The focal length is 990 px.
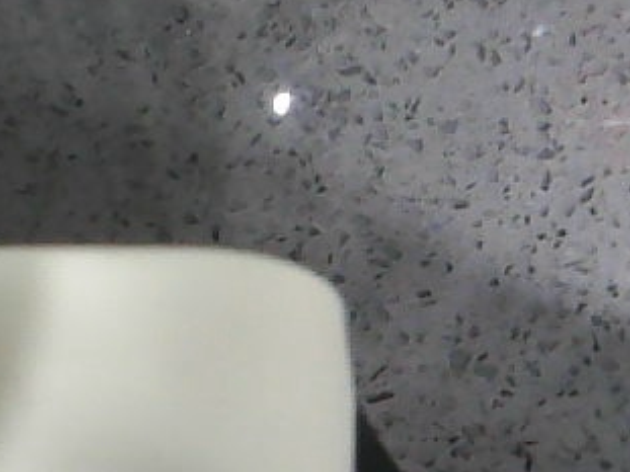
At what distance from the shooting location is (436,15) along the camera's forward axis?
0.194 metres

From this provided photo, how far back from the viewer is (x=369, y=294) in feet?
0.572

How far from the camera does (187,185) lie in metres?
0.181

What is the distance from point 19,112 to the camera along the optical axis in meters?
0.186

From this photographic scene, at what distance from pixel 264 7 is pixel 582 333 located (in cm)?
8.5

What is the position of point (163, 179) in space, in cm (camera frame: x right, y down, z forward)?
(-2.8, -1.0, 18.2)

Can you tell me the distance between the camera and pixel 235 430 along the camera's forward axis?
9.0cm

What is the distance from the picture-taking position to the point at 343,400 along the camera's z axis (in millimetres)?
96

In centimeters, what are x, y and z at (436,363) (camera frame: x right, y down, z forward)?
(2.1, 2.2, 17.0)

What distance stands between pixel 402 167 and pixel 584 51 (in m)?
0.043

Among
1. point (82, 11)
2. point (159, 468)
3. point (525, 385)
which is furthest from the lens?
point (82, 11)

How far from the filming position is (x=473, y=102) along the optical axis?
0.616 feet

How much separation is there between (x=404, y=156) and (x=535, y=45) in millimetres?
35

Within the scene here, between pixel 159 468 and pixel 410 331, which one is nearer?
pixel 159 468

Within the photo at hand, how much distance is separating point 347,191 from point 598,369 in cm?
5.3

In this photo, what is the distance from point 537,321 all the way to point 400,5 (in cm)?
6.7

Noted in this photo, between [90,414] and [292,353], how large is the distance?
0.78 inches

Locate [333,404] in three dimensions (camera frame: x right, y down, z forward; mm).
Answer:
(2, 16, 95)

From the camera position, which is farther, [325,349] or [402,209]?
[402,209]

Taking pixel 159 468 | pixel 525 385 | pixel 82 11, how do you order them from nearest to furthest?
pixel 159 468, pixel 525 385, pixel 82 11

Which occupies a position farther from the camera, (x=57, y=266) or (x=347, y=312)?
(x=347, y=312)

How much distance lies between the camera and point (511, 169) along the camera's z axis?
0.183 metres

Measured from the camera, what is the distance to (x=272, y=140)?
184 millimetres
